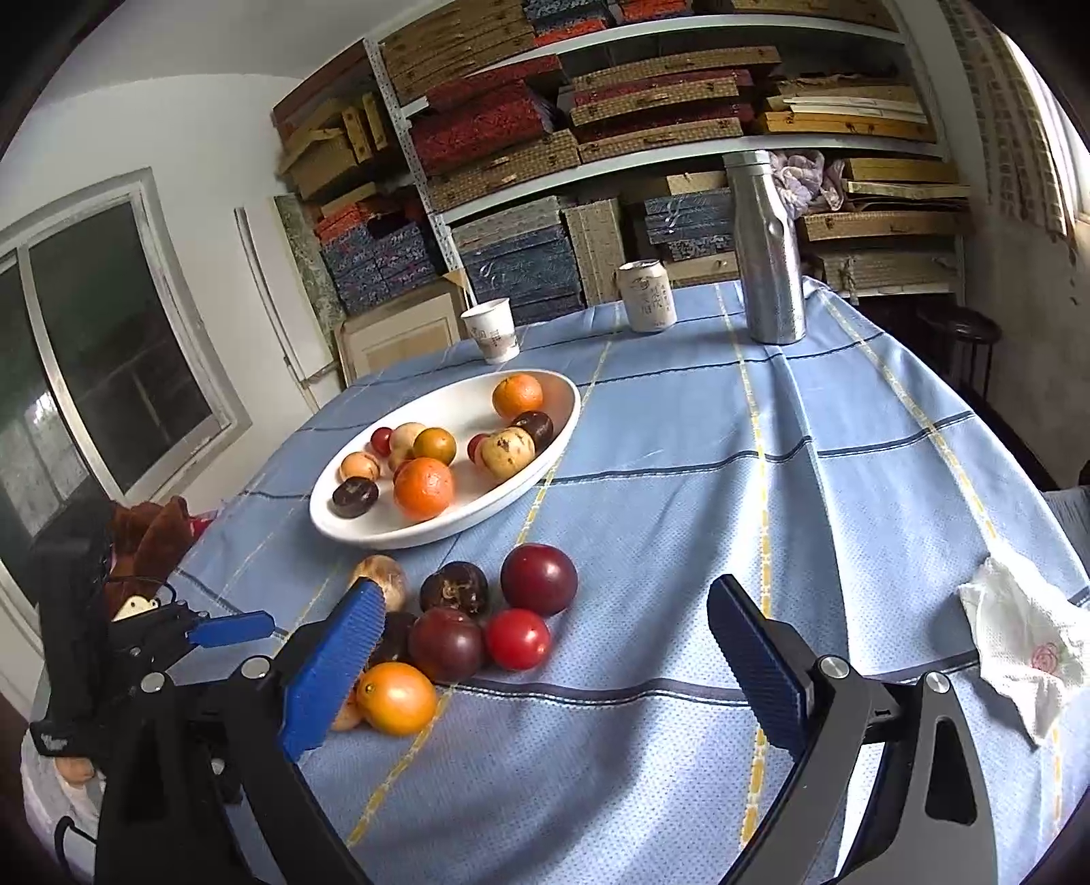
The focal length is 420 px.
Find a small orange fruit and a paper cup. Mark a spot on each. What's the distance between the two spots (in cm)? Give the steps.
Small orange fruit: at (516, 395), depth ≈ 36.8 cm
Paper cup: at (490, 324), depth ≈ 56.1 cm
Difference in the image plane ≈ 14.5 cm
Depth difference = 56.1 − 36.8 = 19.3 cm
Total distance = √(difference in the image plane² + depth difference²) = √(14.5² + 19.3²) = 24.1 cm
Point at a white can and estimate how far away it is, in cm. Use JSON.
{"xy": [645, 290], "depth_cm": 47.7}
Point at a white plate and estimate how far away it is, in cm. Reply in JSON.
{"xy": [460, 407], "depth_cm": 44.9}
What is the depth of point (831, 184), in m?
0.835
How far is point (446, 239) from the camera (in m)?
1.326
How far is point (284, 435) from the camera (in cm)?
138.3
